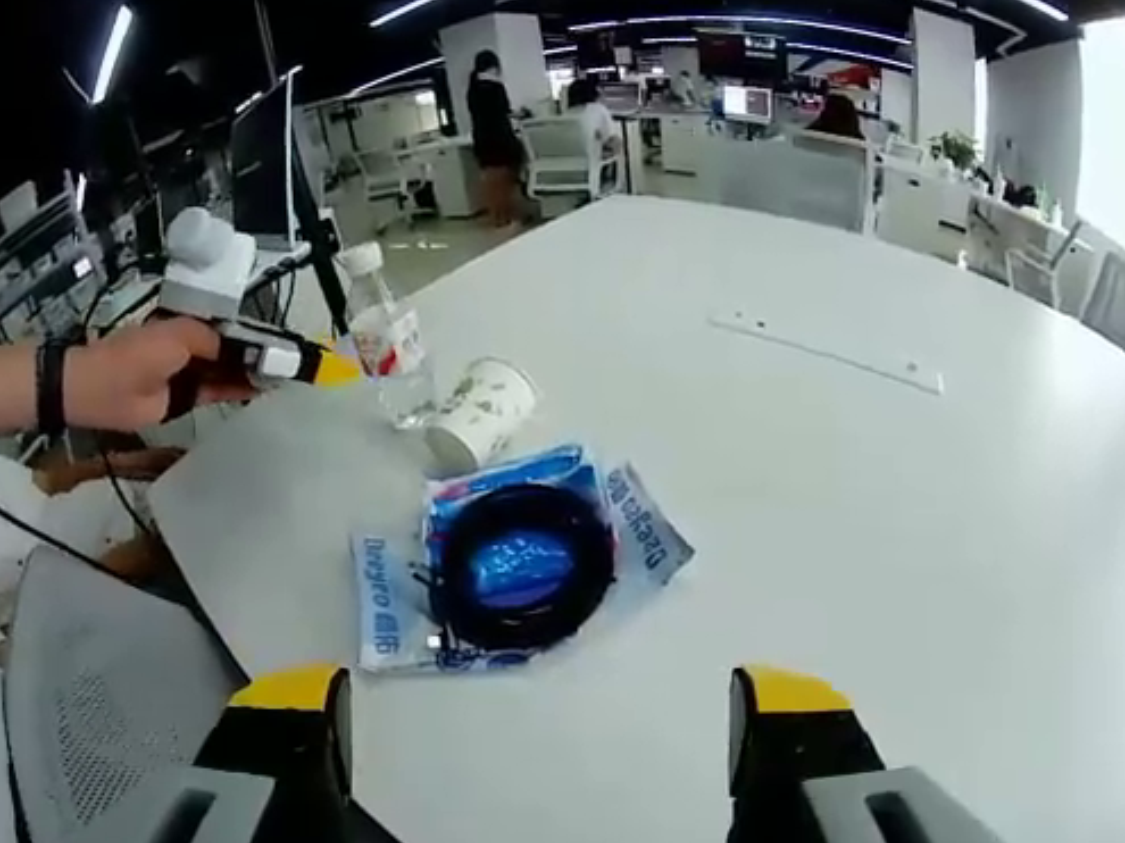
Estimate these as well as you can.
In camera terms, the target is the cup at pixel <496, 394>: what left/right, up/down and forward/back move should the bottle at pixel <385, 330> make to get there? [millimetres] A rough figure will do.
96 right; 58 down; 12 back
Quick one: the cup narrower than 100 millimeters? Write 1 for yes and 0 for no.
1
